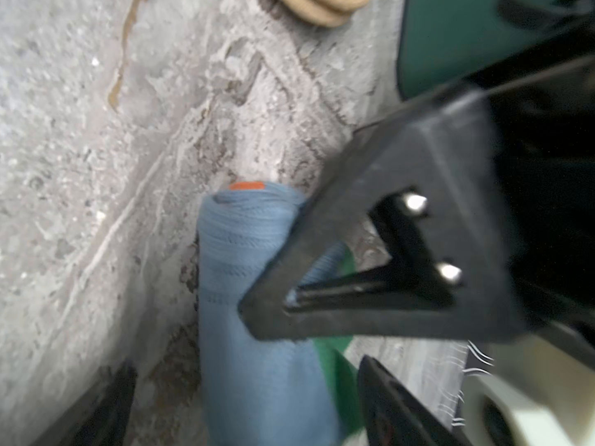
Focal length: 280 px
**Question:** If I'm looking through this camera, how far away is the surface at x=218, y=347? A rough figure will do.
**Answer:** Along the camera's viewing axis, the surface at x=218, y=347 is 96 mm out.

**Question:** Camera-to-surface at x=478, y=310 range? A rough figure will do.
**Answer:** Looking through the camera, the surface at x=478, y=310 is about 86 mm away.

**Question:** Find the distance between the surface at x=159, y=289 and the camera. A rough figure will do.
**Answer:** The distance from the camera to the surface at x=159, y=289 is 99 mm.

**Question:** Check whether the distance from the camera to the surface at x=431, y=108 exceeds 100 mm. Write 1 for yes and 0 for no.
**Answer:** 0

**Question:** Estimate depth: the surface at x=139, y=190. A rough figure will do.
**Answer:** Seen from the camera, the surface at x=139, y=190 lies at a depth of 88 mm.

